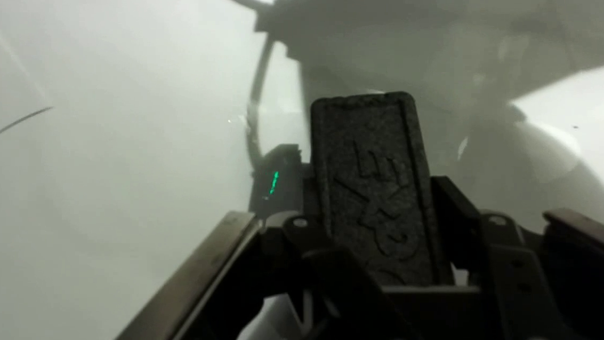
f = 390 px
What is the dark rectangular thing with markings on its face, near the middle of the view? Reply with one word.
Block
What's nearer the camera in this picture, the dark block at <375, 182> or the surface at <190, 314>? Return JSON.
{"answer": "surface at <190, 314>"}
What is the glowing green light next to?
A dark, speckled rectangular piece
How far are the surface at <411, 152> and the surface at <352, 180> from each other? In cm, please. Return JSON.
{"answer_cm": 2.9}
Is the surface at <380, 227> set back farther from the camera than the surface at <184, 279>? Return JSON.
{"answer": true}
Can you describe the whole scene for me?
A dark, speckled rectangular piece with line markings on its face is at the gripper, whose black and metallic parts fill the bottom of the view. Behind it is a pale, glossy surface with soft shadows and bright reflections. A small dark device with a glowing green light and what looks like a cable can be seen just to the left of the piece.
